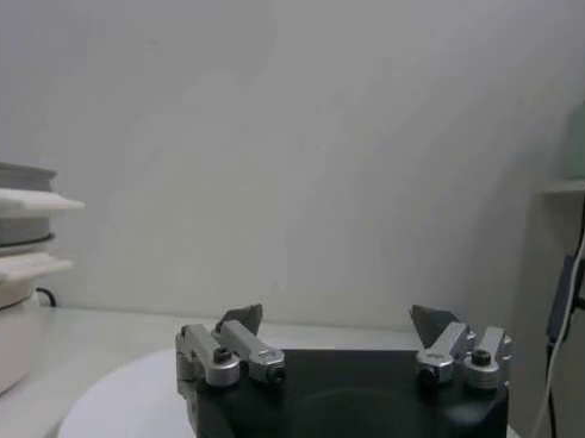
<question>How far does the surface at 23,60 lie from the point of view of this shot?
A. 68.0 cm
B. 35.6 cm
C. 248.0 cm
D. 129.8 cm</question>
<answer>A. 68.0 cm</answer>
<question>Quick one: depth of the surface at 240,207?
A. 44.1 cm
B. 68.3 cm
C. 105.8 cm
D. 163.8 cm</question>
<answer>B. 68.3 cm</answer>
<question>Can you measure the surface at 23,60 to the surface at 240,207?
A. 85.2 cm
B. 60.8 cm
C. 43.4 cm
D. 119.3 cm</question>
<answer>C. 43.4 cm</answer>
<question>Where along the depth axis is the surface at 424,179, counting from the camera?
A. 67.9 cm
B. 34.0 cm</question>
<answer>A. 67.9 cm</answer>
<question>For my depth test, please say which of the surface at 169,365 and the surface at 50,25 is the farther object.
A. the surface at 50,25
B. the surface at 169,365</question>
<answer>A. the surface at 50,25</answer>
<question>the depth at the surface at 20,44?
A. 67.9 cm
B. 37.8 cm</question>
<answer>A. 67.9 cm</answer>
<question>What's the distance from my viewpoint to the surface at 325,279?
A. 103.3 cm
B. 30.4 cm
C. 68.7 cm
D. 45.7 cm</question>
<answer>C. 68.7 cm</answer>
